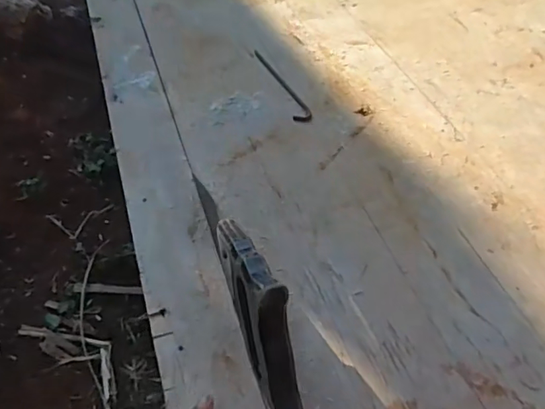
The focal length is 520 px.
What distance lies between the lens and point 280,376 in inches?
16.32

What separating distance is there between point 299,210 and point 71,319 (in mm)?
354

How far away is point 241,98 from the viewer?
2.817 feet

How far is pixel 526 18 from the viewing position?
1.022 m

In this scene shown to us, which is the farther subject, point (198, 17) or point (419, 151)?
point (198, 17)

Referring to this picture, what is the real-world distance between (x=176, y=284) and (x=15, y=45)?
30.30 inches

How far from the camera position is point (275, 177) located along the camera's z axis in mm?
750

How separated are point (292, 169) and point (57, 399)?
43.8 centimetres

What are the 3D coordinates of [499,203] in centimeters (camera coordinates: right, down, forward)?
(30.1, -0.1, 69.3)

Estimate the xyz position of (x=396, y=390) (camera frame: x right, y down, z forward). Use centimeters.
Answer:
(12.7, 19.1, 53.5)

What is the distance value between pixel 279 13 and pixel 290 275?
25.50 inches

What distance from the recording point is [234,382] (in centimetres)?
53.8

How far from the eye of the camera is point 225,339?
1.880 ft

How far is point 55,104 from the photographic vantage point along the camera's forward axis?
3.396 ft

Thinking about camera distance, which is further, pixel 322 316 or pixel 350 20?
pixel 350 20

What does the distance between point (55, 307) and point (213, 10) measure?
663 mm

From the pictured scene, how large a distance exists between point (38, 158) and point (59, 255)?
0.216 meters

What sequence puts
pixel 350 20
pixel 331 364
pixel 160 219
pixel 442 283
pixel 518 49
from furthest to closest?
pixel 350 20 > pixel 518 49 > pixel 160 219 > pixel 442 283 > pixel 331 364

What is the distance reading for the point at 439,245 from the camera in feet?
2.150

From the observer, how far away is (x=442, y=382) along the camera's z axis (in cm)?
53.8

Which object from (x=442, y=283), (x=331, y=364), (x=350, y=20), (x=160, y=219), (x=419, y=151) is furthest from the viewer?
(x=350, y=20)

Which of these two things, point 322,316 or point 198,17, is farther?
point 198,17

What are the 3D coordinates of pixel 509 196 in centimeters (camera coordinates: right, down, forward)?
(31.9, -1.1, 70.2)
